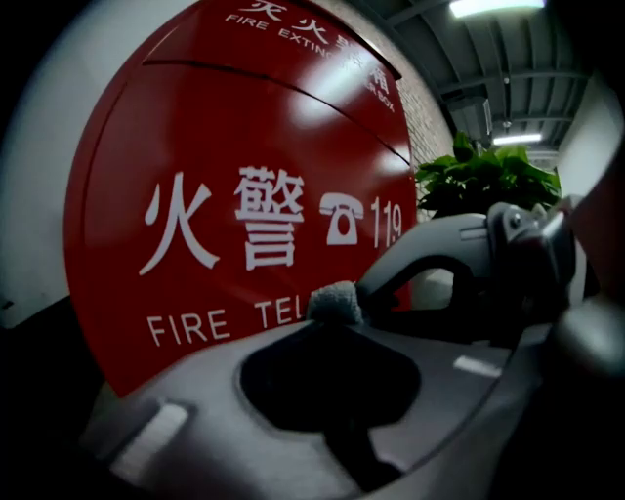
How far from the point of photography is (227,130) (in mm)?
61

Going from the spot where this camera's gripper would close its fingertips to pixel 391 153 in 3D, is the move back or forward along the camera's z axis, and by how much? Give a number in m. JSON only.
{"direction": "forward", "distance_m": 0.043}

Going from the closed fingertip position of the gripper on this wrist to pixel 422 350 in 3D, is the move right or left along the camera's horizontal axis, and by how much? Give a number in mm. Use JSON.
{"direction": "right", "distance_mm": 37}

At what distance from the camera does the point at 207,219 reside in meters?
0.063

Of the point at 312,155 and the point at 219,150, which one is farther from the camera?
the point at 312,155

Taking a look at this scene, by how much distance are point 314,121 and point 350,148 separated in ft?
0.127

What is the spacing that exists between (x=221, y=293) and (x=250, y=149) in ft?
0.266

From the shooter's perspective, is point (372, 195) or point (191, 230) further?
point (372, 195)

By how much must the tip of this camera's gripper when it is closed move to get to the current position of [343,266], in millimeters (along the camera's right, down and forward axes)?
(13, -39, 8)

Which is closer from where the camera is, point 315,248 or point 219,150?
point 219,150

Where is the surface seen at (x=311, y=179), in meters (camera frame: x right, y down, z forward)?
(-0.004, -0.047, 0.095)

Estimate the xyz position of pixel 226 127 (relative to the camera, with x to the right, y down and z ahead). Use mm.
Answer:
(-51, -67, 60)

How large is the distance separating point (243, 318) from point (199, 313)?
0.080ft

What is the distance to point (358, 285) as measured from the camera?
3.95 inches

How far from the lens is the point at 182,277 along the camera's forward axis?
56 mm

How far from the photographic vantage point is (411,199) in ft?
0.618

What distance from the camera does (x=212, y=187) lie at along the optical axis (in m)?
0.062

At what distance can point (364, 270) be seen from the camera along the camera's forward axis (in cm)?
13.4

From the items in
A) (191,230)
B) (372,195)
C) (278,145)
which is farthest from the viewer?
(372,195)

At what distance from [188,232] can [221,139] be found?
0.053 meters

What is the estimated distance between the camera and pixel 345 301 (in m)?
0.086

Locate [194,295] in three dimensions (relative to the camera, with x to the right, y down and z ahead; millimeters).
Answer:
(-62, 24, 60)

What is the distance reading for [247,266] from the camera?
2.99 inches

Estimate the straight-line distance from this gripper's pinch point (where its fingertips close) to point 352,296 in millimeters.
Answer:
36

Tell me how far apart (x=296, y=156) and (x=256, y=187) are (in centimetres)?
3.5

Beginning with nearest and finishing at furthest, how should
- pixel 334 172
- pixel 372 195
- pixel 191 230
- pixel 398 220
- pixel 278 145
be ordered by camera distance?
pixel 191 230 < pixel 278 145 < pixel 334 172 < pixel 372 195 < pixel 398 220
